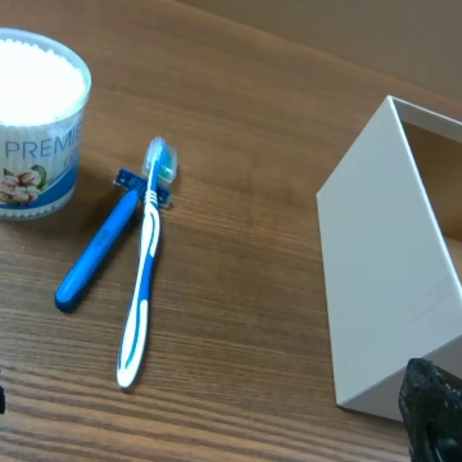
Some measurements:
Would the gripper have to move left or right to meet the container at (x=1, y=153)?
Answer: left
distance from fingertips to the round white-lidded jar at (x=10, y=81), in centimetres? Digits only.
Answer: 19.7
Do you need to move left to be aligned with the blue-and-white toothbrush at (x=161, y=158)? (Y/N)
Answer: Y
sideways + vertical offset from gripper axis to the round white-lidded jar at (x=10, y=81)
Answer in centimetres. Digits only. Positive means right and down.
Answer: (-10.2, -4.7)
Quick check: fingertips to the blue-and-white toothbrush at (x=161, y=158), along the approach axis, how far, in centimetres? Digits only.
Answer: 22.8
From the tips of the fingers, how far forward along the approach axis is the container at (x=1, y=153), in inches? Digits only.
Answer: 5.5
